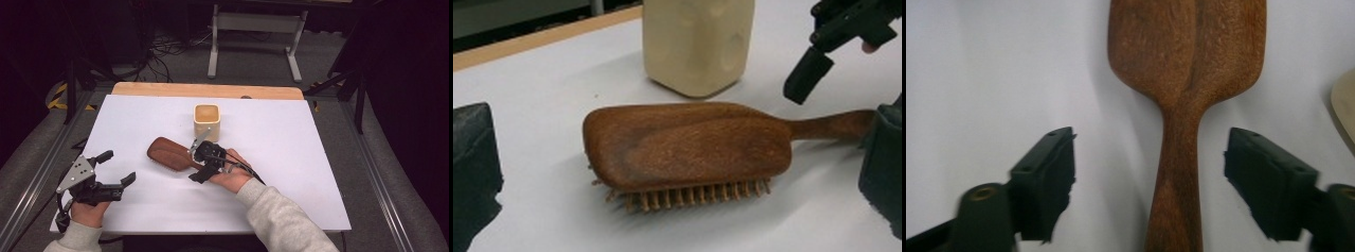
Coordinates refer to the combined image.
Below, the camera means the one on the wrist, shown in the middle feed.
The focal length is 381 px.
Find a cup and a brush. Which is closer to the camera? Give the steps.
Cup: at (699, 21), depth ≈ 30.1 cm
Brush: at (687, 140), depth ≈ 23.6 cm
Compare the depths: 23.6 < 30.1
Answer: brush
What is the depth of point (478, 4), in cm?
161.0
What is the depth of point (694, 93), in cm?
34.0
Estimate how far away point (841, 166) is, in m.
0.276
